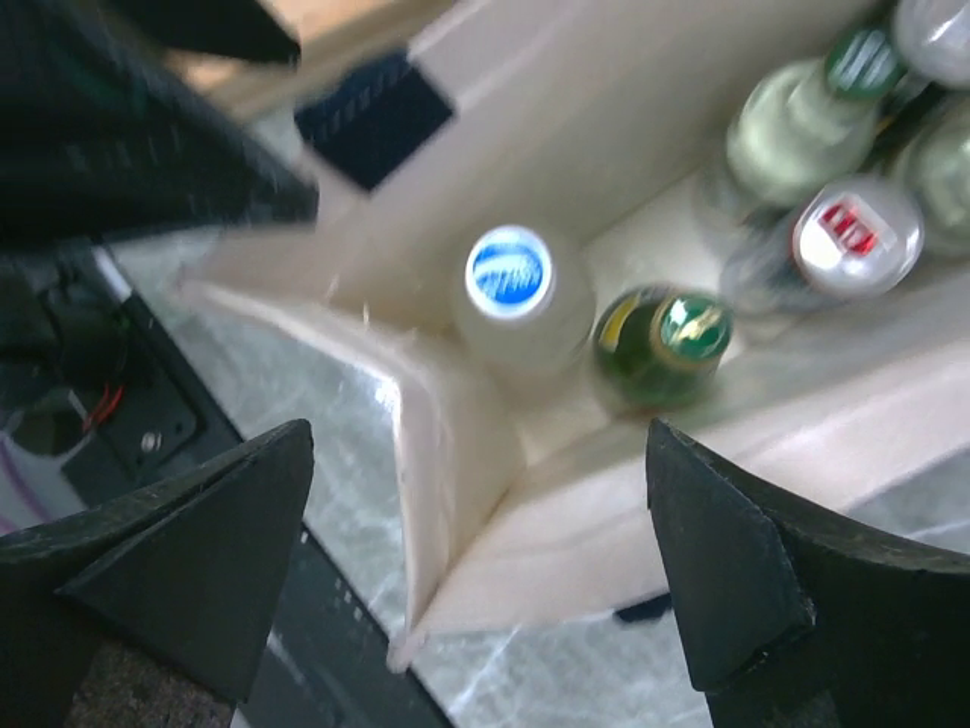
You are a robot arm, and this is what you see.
(1) distance gripper fingertips→the canvas bag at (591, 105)?
Solution: around 15.4 cm
(2) Along the approach axis only, how far from the fingertips to the beverage at (523, 302)?
Solution: around 6.3 cm
(3) Okay so which is closer to the fingers, the silver can at (851, 243) or the green Perrier bottle?
Solution: the green Perrier bottle
(4) Sideways distance, fingertips to the beverage at (523, 302)?
Solution: right: 1.4 cm
